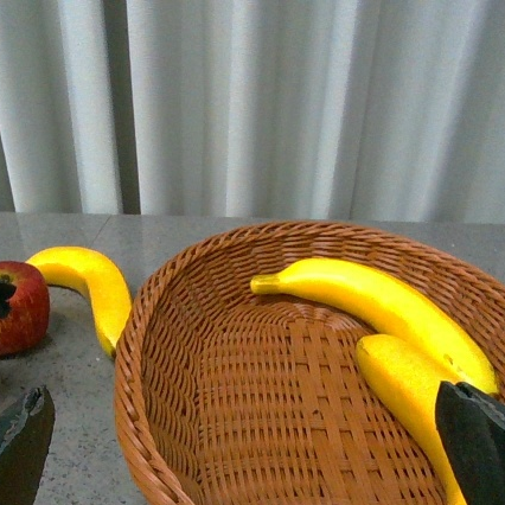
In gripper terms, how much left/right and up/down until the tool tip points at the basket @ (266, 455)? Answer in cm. Right: 3.4 cm / down: 14.7 cm
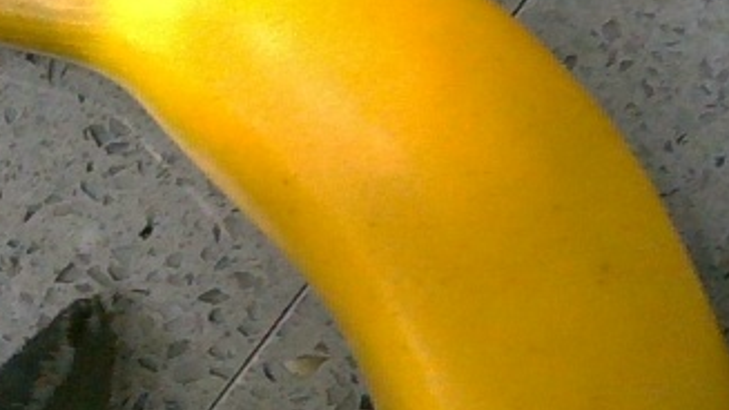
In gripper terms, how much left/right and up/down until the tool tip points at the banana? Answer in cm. Right: 0.7 cm / up: 1.7 cm
